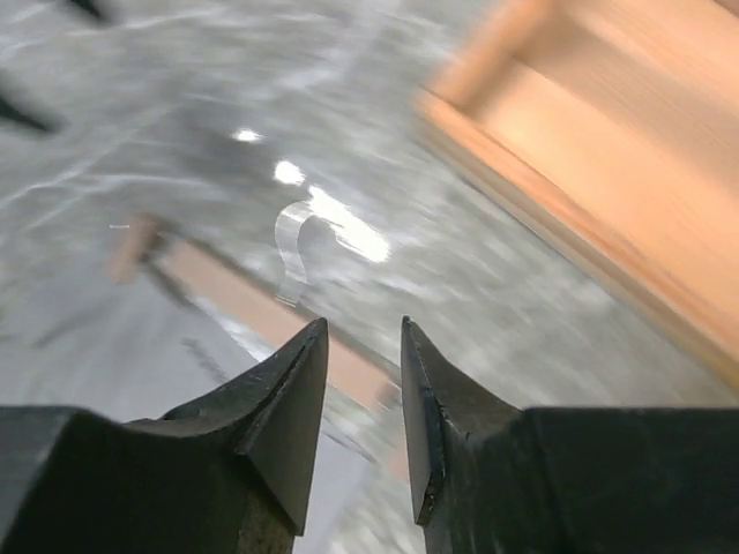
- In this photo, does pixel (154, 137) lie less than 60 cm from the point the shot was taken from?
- Yes
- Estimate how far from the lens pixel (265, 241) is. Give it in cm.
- 34.7 cm from the camera.
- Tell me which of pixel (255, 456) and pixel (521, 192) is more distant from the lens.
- Pixel (521, 192), by depth.
